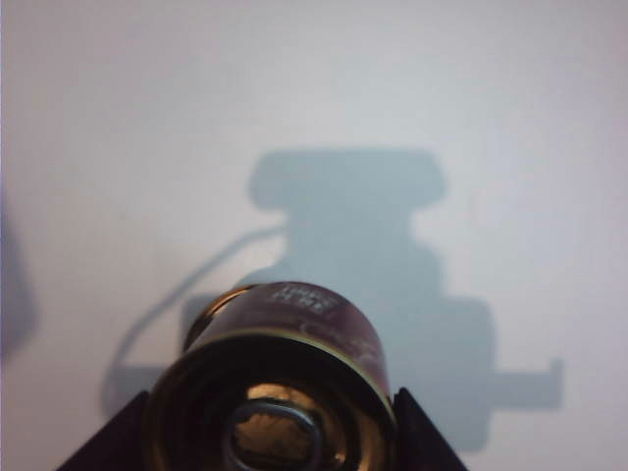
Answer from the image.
Input: Compute the depth of the carried can at (x=280, y=388) in camera coordinates. A rough figure will do. Say it as you would aloud.
Output: eighty-five millimetres
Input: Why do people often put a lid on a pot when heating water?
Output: A lid keeps heat and steam in, so the water boils sooner.
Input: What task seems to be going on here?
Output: Gripping or moving a can
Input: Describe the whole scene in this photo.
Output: A metal can with a pull tab and a dark reddish-purple label sits between dark gripper fingers at the bottom of the view. Behind it is a plain pale surface with a large bluish-grey shadow that looks like the outline of the robot or gripper. The image is slightly blurry and otherwise uncluttered.
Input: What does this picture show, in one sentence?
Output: It shows a pull-tab can between the dark fingers of a gripper, above a plain pale surface with a machine-shaped shadow on it.
Input: Taking depth into account, what's the distance between the carried can at (x=280, y=388) and the point at (x=313, y=323)? A rough figure will do. Say it as you would aloud.
Output: seventeen millimetres
Input: Does the point at (x=188, y=166) lie beyond 400 millimetres of the camera?
Output: no
